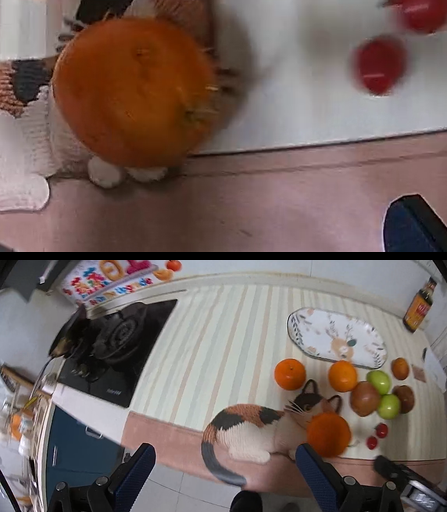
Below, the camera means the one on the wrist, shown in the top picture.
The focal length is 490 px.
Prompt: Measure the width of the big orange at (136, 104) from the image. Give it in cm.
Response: 8.8 centimeters

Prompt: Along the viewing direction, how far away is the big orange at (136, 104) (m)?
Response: 0.249 meters

